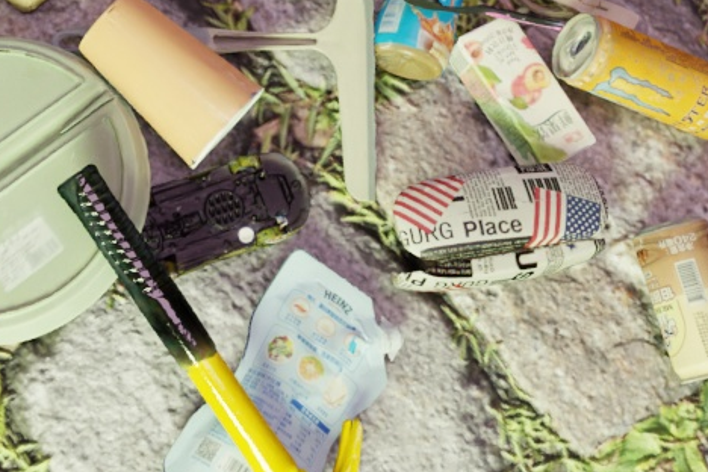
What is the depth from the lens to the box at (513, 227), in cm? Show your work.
Edges: (399, 240), (607, 209)
True size parallel to the image plane ~ 15.6 cm
Apparent size = sqrt((607 - 399)**2 + (240 - 209)**2) = 210 px
Focal length ~ 1390 px
Distance = focal length * true size / apparent size = 1390 * 15.6 / 210 = 103.3 cm
